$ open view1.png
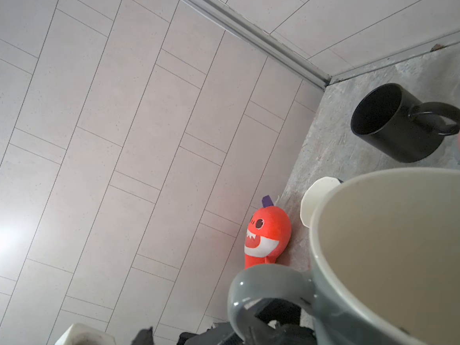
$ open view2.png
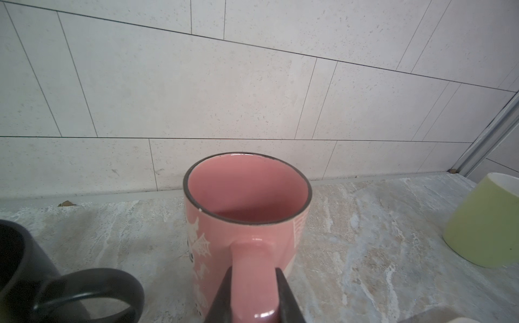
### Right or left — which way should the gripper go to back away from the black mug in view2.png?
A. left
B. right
B. right

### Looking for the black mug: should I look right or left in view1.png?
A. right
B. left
A. right

